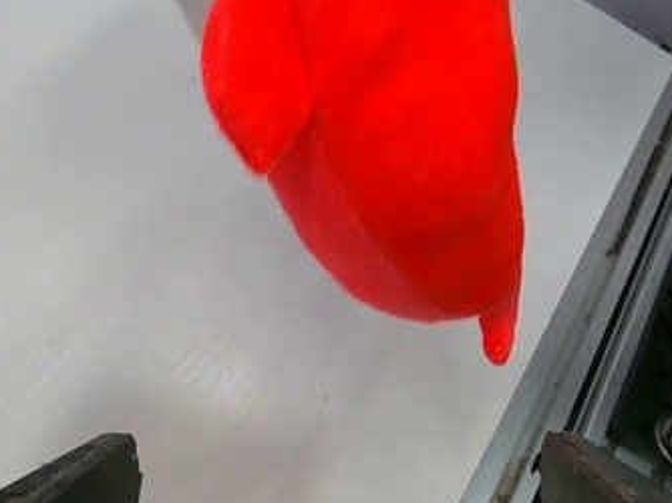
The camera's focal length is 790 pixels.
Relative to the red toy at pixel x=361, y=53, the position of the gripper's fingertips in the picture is lower.
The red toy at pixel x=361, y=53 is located 8 centimetres from the end effector's fingertips.
